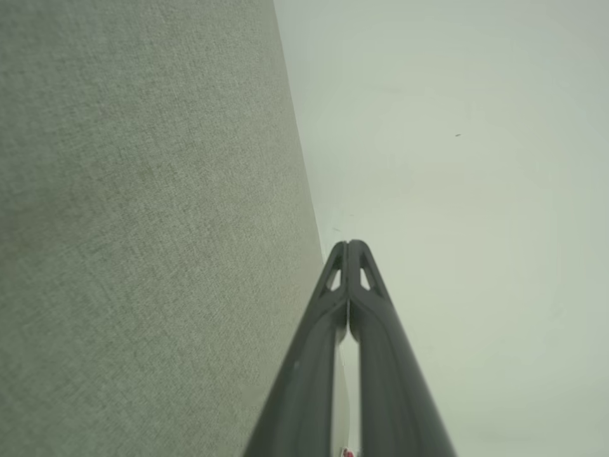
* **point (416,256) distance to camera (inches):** 25.4
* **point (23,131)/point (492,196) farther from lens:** point (492,196)
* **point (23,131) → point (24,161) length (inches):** 0.5
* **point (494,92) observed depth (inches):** 19.7
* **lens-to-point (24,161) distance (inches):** 5.1
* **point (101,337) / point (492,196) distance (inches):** 25.0
